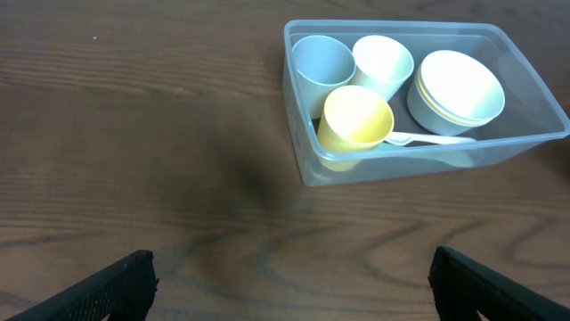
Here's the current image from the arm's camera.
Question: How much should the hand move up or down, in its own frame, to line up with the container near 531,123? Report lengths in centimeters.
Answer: The up/down move of the end effector in its own frame that lines it up with the container near 531,123 is 4.5 cm down.

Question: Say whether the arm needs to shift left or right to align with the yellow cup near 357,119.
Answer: Relative to the gripper, the yellow cup near 357,119 is on the right.

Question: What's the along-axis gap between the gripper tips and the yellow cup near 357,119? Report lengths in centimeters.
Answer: Looking down the gripper's axis, the fingertips are behind the yellow cup near 357,119 by 25.5 cm.

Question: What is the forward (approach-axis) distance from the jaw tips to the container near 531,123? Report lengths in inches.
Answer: Moving straight along its axis, the tool tip reaches the level of the container near 531,123 after 10.9 in.

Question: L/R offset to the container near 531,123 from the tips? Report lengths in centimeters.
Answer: The lateral shift required before the jaws line up with the container near 531,123 is 30.8 cm right.

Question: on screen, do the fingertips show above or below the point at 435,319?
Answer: In the picture, the fingertips are above the point at 435,319.

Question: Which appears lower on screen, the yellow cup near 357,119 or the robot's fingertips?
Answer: In the camera image, the robot's fingertips appear lower than the yellow cup near 357,119.

